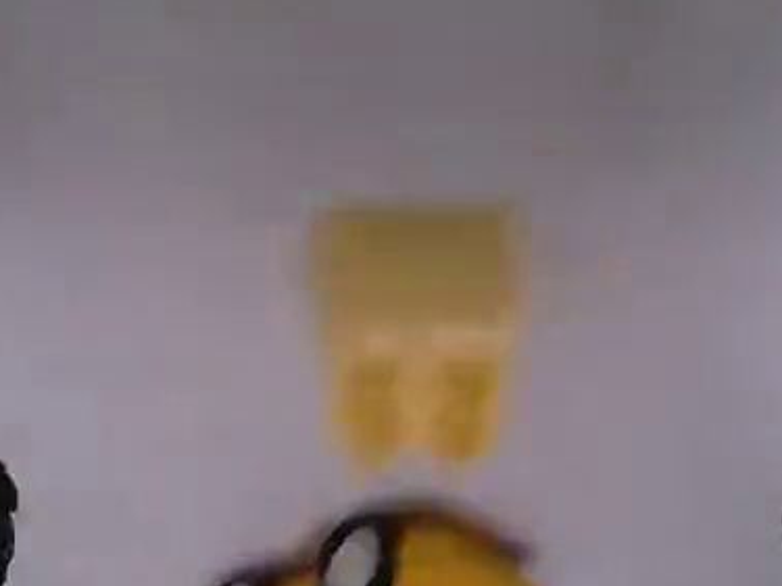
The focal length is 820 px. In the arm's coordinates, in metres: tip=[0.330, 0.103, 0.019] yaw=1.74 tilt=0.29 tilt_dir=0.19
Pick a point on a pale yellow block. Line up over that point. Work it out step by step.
Pale yellow block: pixel (413, 282)
Spot straight below the gripper: (403, 182)
Error right in the picture ~ 0.001 m
Error up in the picture ~ -0.018 m
Picture right, in the arm's axes = (cos(yaw), sin(yaw)) = (cos(1.74), sin(1.74)) = (-0.168, 0.986)
Picture up, in the arm's axes = (-sin(yaw), cos(yaw)) = (-0.986, -0.168)
Move = error right * picture right + error up * picture up = 0.001 * (-0.168, 0.986) + (-0.018) * (-0.986, -0.168) = (0.018, 0.004) m
Target = tip + move = (0.330, 0.103) + (0.018, 0.004) = (0.348, 0.107) m
Length of the move = sqrt(0.018**2 + 0.004**2) = 0.018 m
Lined up already (within 0.02 m)? 0.018 < 0.02, so yes
